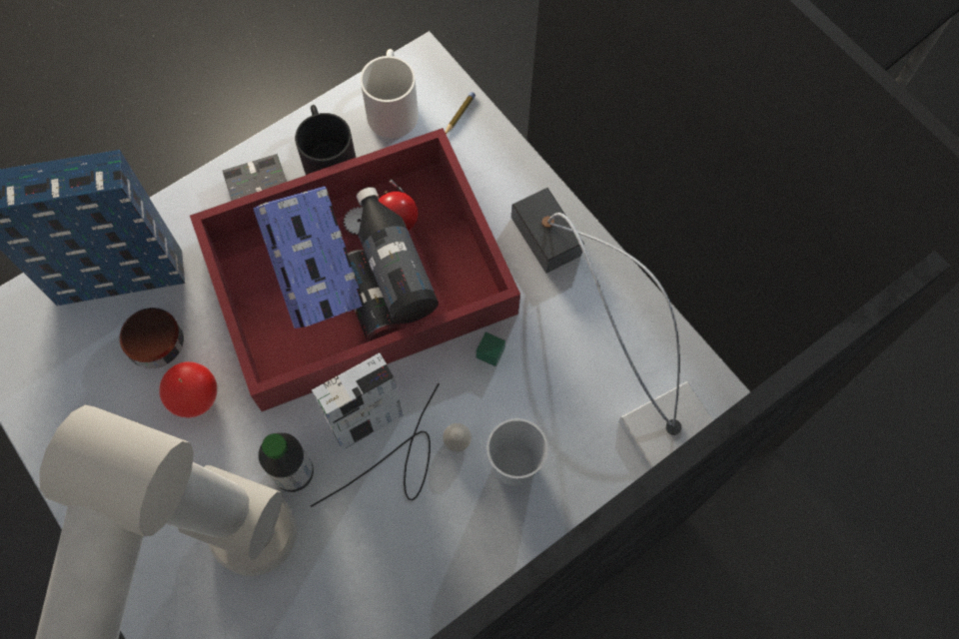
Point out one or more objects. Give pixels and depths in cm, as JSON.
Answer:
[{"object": "mug", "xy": [324, 141], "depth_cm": 157.3}, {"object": "cup", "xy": [516, 450], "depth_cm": 138.5}]

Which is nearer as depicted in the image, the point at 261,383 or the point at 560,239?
the point at 261,383

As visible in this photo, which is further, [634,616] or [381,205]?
[634,616]

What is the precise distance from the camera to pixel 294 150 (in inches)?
62.01

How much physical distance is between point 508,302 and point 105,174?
562 mm

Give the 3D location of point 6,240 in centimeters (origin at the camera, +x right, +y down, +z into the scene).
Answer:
(-61.3, -10.3, 127.7)

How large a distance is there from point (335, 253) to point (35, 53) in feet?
5.153

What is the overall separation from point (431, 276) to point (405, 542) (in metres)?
0.399

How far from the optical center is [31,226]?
4.129 ft

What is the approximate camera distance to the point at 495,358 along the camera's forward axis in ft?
4.617

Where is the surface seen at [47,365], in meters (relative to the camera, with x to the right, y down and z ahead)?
(-0.629, 0.068, 1.435)

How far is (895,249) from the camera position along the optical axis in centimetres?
137.5

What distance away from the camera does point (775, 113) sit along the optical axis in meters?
1.426

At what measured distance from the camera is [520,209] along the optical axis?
1.483 metres

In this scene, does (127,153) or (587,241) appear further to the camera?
(127,153)

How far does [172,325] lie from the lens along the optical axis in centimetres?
142.2

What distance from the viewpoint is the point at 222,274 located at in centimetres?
145.9

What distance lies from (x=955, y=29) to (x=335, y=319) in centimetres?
196.7
